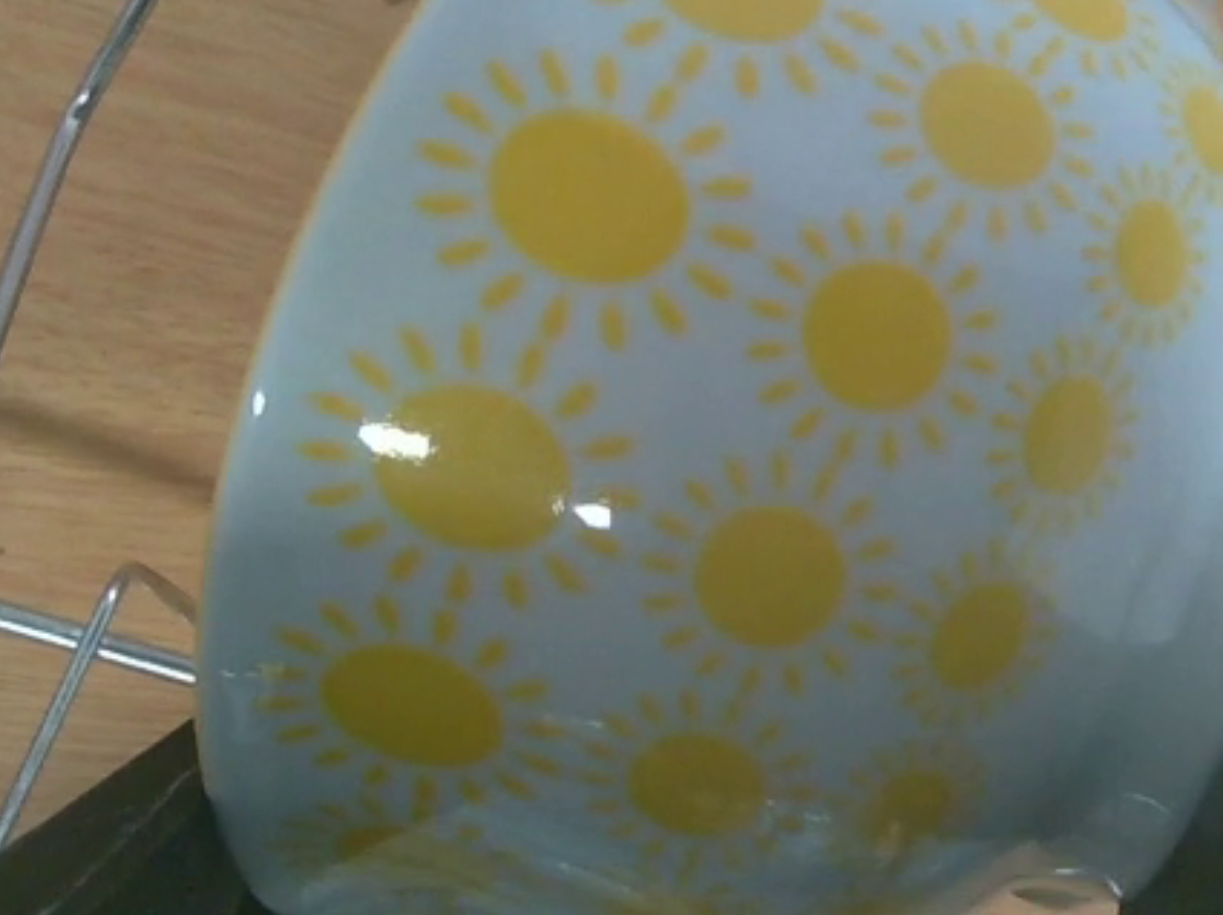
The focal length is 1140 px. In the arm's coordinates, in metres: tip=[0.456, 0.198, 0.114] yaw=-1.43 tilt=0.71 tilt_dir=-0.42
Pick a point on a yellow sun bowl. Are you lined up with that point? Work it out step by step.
Yellow sun bowl: pixel (769, 375)
Going straight down, the gripper lands at: (710, 738)
Error right in the picture ~ -0.012 m (measured in the arm's xy plane; from this camera angle, the point appears right of the landing spot)
Error up in the picture ~ 0.027 m
Picture right, in the arm's axes = (cos(yaw), sin(yaw)) = (cos(-1.43), sin(-1.43)) = (0.140, -0.990)
Picture up, in the arm's axes = (-sin(yaw), cos(yaw)) = (0.990, 0.140)
Move = error right * picture right + error up * picture up = -0.012 * (0.140, -0.990) + 0.027 * (0.990, 0.140) = (0.025, 0.016) m
Target = tip + move = (0.456, 0.198) + (0.025, 0.016) = (0.481, 0.214) m
Length of the move = sqrt(0.025**2 + 0.016**2) = 0.030 m
Lined up (within 0.02 m)? 0.030 >= 0.02, so no
